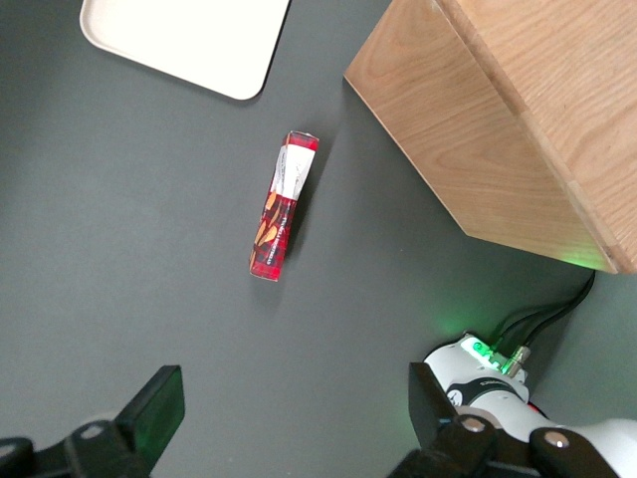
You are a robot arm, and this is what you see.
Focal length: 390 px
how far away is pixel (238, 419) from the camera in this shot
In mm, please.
685mm.
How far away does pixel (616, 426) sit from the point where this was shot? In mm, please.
425mm.
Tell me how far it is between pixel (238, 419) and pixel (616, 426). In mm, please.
552mm.
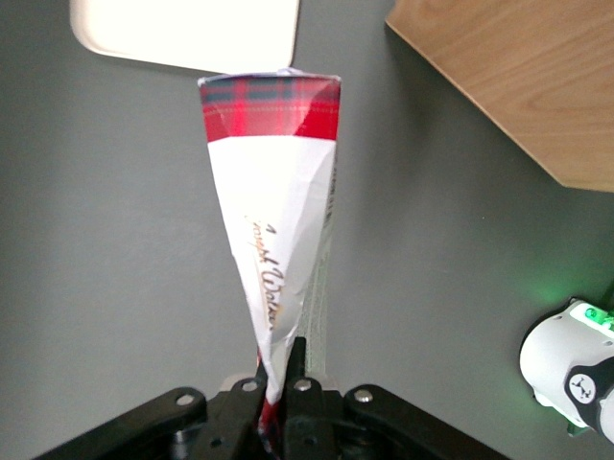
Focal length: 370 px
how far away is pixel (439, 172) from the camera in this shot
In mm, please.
536mm.
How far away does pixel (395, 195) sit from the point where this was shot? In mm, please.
537mm.
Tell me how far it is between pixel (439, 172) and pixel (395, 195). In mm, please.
71mm.
